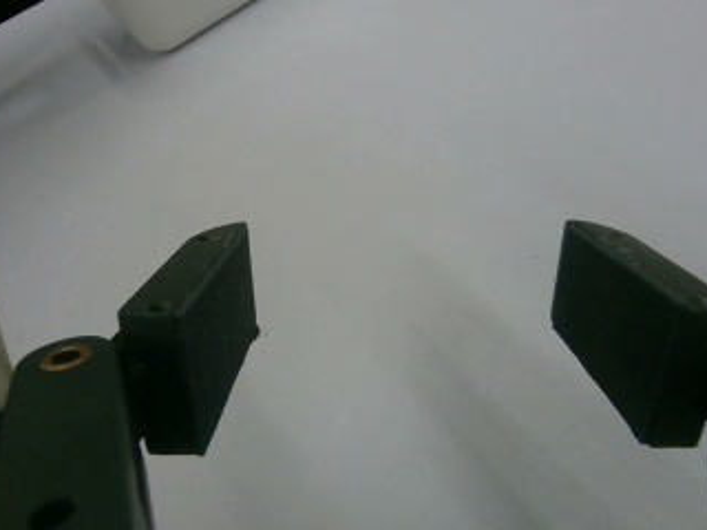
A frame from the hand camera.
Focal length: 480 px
Question: delta depth the spot at (312, 89) vs the spot at (294, 182) in centimetres? Digits only.
Answer: 4.0

Question: delta depth the spot at (440, 193) vs the spot at (588, 502) in centimetres? Digits only.
Answer: 7.9

Question: Report the depth value at the spot at (129, 283). Use centimetres. Digits only.
Answer: 23.3

Question: Distance from the spot at (440, 193) to the spot at (420, 213) in centimetres? Digits only.
Answer: 1.3

Question: What's the depth to the spot at (279, 248) in centimetres? Digits only.
Answer: 21.9

